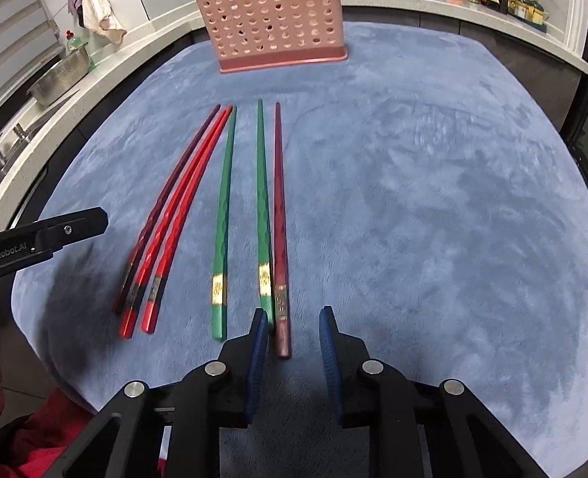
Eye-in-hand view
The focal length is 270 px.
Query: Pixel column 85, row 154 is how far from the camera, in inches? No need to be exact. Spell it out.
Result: Thirteen inches
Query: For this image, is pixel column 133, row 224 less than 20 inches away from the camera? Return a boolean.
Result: True
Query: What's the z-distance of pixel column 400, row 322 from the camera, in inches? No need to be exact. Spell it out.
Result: Five inches
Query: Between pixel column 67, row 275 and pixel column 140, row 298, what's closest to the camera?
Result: Pixel column 140, row 298
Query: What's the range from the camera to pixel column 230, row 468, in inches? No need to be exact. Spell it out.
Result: Four inches
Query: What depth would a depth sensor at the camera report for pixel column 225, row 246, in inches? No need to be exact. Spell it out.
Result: Seven inches
